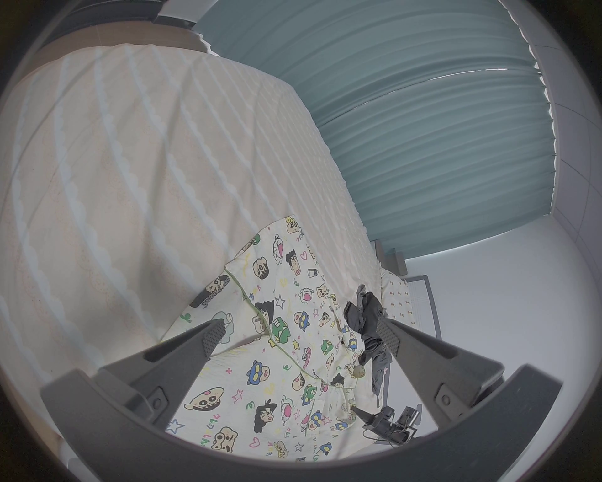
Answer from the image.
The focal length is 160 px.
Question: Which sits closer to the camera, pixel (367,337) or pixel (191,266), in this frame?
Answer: pixel (191,266)

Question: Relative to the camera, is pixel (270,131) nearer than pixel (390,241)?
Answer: yes

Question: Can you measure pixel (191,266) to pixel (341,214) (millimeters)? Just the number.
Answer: 728

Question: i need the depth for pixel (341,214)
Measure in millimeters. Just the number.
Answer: 801

